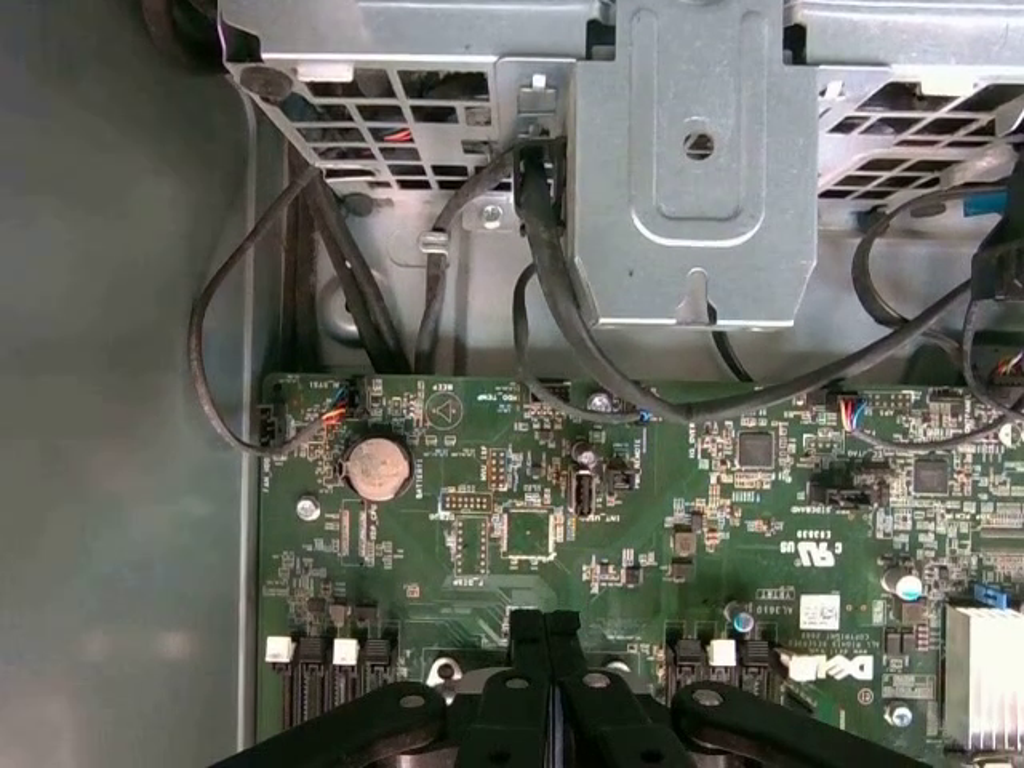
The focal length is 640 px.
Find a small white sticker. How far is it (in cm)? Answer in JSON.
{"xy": [820, 608], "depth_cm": 20.7}
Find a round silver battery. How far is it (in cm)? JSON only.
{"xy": [380, 464], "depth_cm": 20.2}
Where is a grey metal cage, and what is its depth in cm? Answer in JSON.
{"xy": [696, 160], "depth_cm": 12.5}
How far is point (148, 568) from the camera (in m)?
0.15
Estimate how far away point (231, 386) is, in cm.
19.1
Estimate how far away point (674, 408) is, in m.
0.18
